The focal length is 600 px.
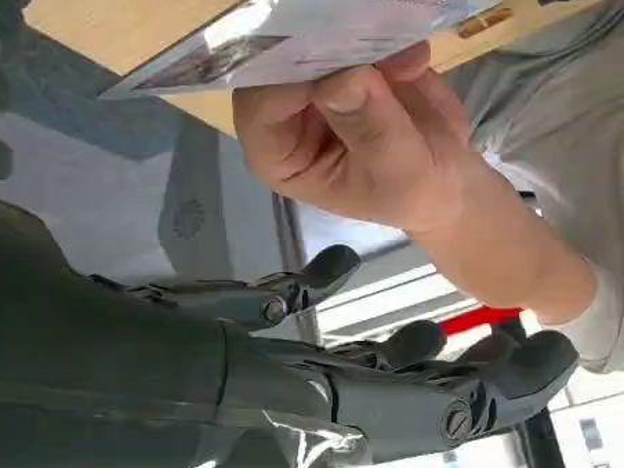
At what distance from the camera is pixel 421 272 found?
3.65m

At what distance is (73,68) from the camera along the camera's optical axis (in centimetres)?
166.8

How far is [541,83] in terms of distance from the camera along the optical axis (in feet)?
2.70

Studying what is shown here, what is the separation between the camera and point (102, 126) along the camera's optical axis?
194.7 cm

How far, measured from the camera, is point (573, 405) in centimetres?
321.6

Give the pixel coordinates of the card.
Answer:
[305,24]

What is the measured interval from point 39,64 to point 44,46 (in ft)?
0.24

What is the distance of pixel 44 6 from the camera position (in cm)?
45.7

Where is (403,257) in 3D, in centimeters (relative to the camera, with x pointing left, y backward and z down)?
(-56.5, -361.9, 14.2)

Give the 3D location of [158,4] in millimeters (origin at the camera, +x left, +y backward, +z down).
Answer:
(115, -471, -175)

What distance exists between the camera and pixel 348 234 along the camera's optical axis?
10.738 ft

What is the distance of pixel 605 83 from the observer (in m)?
0.75
